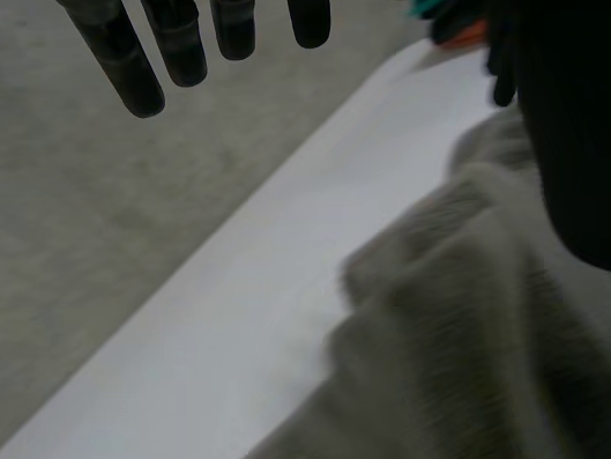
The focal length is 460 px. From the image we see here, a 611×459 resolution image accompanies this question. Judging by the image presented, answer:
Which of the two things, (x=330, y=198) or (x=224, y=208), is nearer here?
(x=330, y=198)

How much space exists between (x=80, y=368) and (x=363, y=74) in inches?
27.80

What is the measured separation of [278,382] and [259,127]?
550mm

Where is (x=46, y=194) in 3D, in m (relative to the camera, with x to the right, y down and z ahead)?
(-0.345, -0.046, 0.614)

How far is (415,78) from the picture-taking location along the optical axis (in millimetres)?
666

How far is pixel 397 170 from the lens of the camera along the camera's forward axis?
0.446 metres

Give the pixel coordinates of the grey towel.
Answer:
[494,354]

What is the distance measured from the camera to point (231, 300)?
1.523ft

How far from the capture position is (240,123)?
760mm

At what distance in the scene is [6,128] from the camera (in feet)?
1.936

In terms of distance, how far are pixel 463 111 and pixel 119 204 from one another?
1.588 ft

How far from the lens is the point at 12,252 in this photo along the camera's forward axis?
0.594m

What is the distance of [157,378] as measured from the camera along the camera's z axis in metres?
0.433

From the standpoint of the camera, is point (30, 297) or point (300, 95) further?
point (300, 95)

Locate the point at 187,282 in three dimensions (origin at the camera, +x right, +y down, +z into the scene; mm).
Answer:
(-157, 71, 613)

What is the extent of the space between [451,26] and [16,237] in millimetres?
636

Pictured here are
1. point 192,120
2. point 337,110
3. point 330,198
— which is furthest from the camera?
point 337,110

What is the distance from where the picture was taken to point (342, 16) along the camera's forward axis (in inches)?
34.31
